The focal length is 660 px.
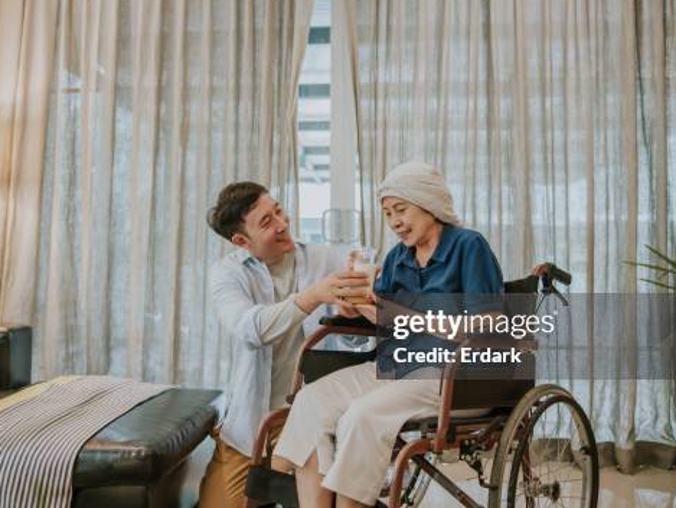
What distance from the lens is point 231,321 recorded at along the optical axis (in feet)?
6.46

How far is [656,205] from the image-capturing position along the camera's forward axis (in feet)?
9.75

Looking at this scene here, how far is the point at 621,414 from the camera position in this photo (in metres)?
2.97

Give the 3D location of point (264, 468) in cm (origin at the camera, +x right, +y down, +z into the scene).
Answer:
(-19, 54, 165)

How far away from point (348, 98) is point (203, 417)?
1.73 metres

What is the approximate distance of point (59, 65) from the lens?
125 inches

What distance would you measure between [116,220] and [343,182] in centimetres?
112

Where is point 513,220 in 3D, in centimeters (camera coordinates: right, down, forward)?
(78, -15, 299)

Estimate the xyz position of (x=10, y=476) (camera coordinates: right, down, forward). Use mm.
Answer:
(-827, 563, 1629)

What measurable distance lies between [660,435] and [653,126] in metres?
1.35

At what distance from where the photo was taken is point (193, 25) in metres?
3.13

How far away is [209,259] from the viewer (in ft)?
10.1

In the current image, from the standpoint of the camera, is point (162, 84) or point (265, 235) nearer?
point (265, 235)

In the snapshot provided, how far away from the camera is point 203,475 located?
2.14 meters

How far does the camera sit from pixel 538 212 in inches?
118

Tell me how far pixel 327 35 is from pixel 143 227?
4.25 ft

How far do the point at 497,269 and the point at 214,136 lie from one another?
183 centimetres

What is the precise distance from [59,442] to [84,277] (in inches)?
61.6

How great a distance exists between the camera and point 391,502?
1.41 meters

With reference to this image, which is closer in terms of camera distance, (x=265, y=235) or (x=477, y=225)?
(x=265, y=235)
